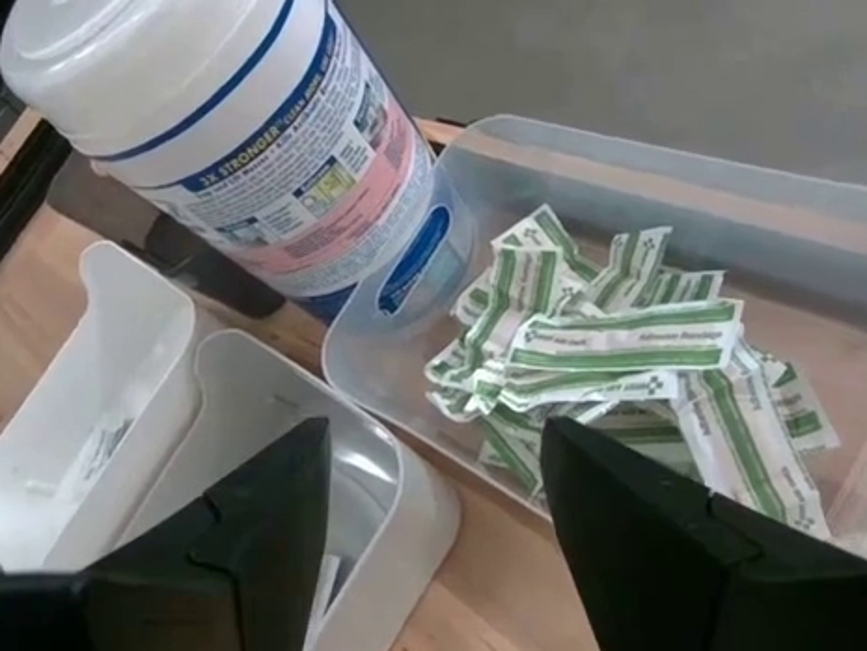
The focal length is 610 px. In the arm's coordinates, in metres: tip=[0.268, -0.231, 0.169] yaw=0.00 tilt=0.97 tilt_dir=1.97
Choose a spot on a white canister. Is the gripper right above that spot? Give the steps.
White canister: pixel (220, 99)
Where the gripper would land: (626, 564)
Offset right in the picture ≈ -0.066 m
Offset up in the picture ≈ 0.118 m
Picture right, in the arm's axes = (cos(yaw), sin(yaw)) = (cos(0.00), sin(0.00)) = (1.000, 0.000)
Picture up, in the arm's axes = (-sin(yaw), cos(yaw)) = (0.000, 1.000)
Move = offset right × picture right + offset up × picture up = -0.066 × (1.000, 0.000) + 0.118 × (0.000, 1.000) = (-0.066, 0.118) m
Target = tip + move = (0.268, -0.231) + (-0.066, 0.118) = (0.202, -0.113) m
Distance to move = √((-0.066)² + 0.118²) = 0.135 m
Lined up (within 0.02 m)? 0.135 ≥ 0.02, so no
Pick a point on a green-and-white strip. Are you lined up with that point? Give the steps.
Green-and-white strip: pixel (664, 336)
Where the gripper would land: (626, 564)
Offset right in the picture ≈ 0.035 m
Offset up in the picture ≈ 0.066 m
Picture right, in the arm's axes = (cos(yaw), sin(yaw)) = (cos(0.00), sin(0.00)) = (1.000, 0.000)
Picture up, in the arm's axes = (-sin(yaw), cos(yaw)) = (0.000, 1.000)
Move = offset right × picture right + offset up × picture up = 0.035 × (1.000, 0.000) + 0.066 × (0.000, 1.000) = (0.035, 0.066) m
Target = tip + move = (0.268, -0.231) + (0.035, 0.066) = (0.303, -0.165) m
Distance to move = √(0.035² + 0.066²) = 0.075 m
Lined up (within 0.02 m)? 0.075 ≥ 0.02, so no
